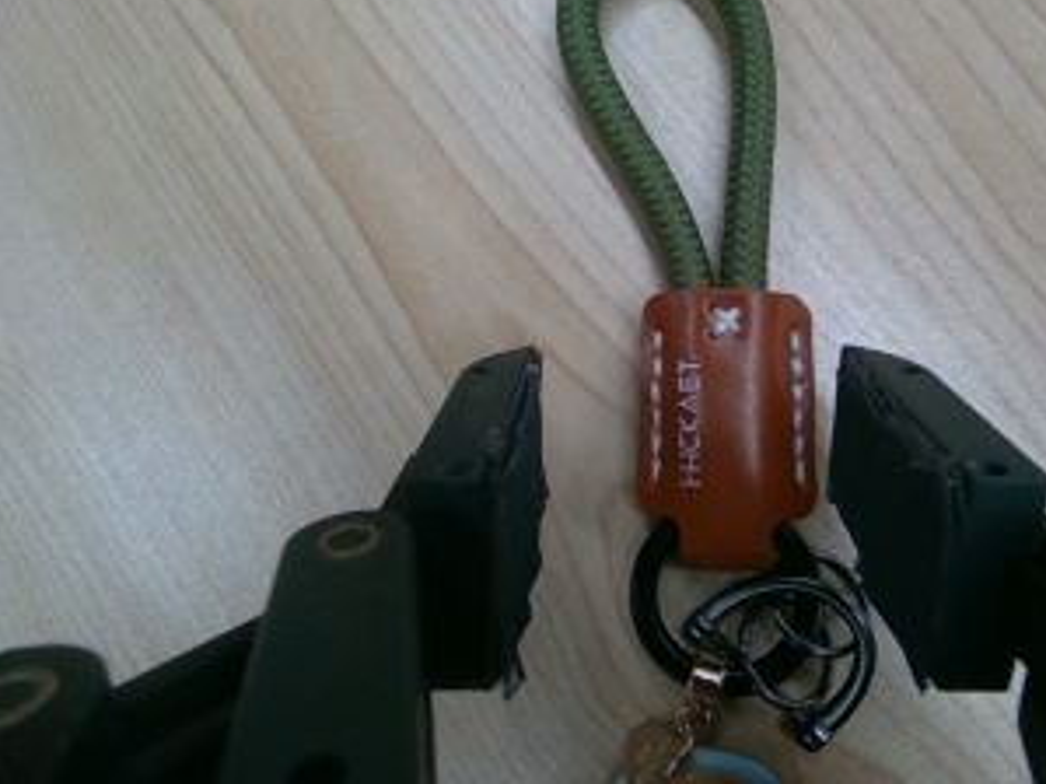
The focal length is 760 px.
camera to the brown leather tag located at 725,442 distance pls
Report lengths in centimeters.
10.7
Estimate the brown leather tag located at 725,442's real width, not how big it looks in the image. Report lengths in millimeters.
25
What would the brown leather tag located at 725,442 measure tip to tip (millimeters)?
39
